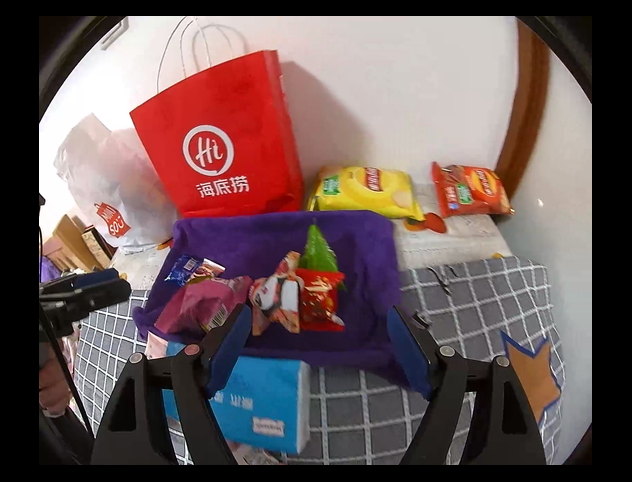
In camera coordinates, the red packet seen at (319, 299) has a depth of 22.0 cm.
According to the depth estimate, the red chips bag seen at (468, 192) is 32.0 cm from the camera.
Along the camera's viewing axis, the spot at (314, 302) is 22.1 cm out.
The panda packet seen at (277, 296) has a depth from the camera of 19.3 cm.
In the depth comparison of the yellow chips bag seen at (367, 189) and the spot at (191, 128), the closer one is the spot at (191, 128).
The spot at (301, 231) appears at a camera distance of 31.7 cm.
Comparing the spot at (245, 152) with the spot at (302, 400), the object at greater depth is the spot at (245, 152).
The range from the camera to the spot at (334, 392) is 18.4 cm.
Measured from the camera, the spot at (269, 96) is 18.9 cm away.
